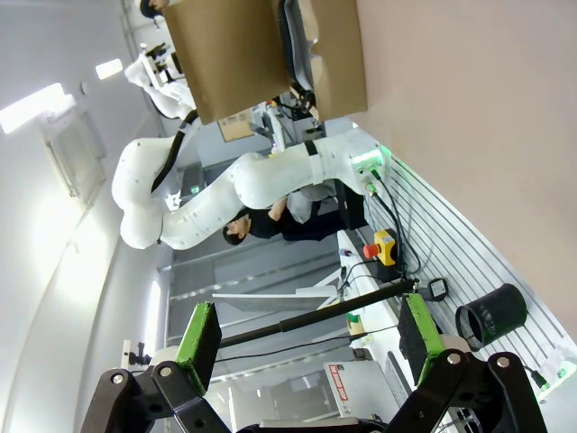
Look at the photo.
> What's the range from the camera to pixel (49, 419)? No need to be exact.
1.3 m.
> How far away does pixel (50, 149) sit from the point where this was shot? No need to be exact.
2.1 m.
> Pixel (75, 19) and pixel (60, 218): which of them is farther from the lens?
Pixel (75, 19).
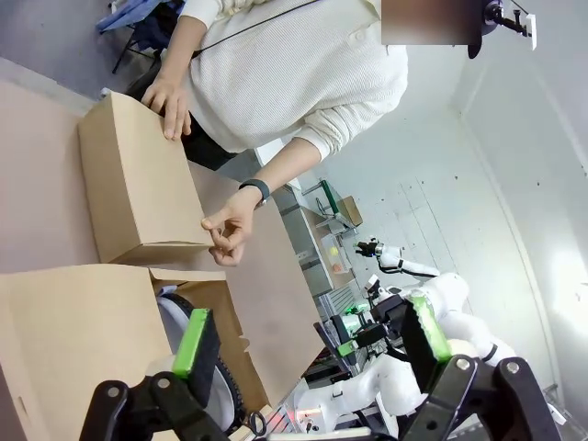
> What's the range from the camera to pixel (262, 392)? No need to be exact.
0.5 m.
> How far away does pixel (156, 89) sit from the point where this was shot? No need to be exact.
0.5 m.
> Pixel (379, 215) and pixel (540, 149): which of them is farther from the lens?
Pixel (379, 215).
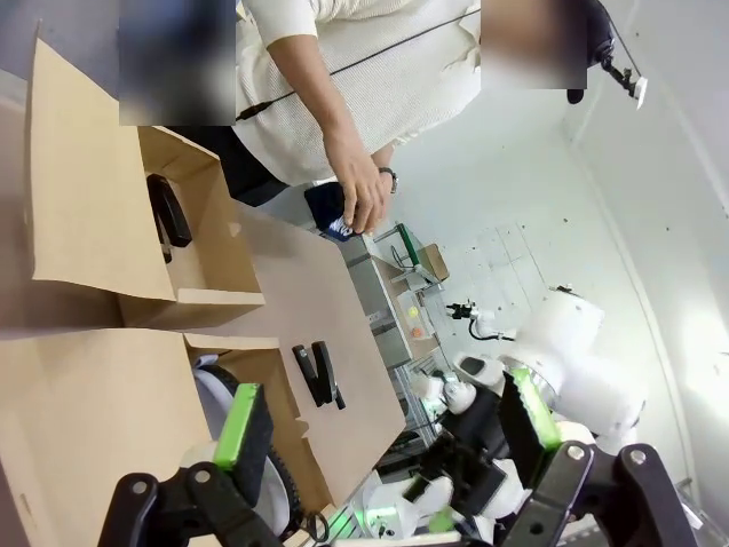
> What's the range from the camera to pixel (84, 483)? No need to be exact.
0.2 m.
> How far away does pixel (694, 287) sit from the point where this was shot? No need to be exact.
2.4 m.
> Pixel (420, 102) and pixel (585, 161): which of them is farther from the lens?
Pixel (585, 161).
